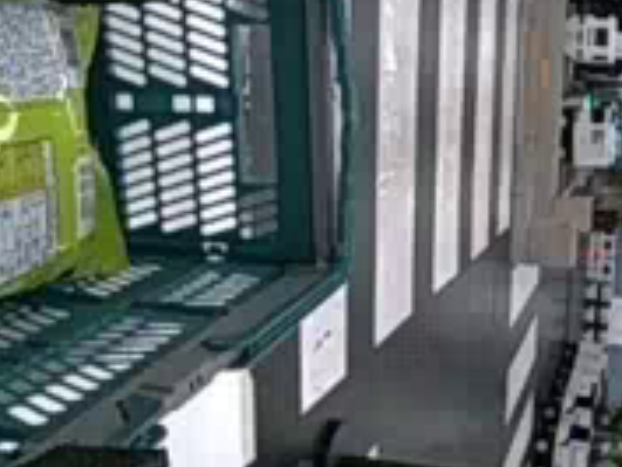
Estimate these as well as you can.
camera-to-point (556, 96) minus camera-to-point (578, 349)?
My estimate is -538 centimeters.
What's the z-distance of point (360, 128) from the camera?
About 297 centimeters.
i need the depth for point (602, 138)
It's about 873 centimeters away.
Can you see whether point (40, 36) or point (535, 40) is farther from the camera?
Point (535, 40) is further away.
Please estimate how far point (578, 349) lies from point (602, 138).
~520 centimeters
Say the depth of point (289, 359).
That's 255 centimeters.
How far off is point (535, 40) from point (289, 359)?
approx 492 centimeters
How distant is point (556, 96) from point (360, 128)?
About 500 centimeters, straight-line.
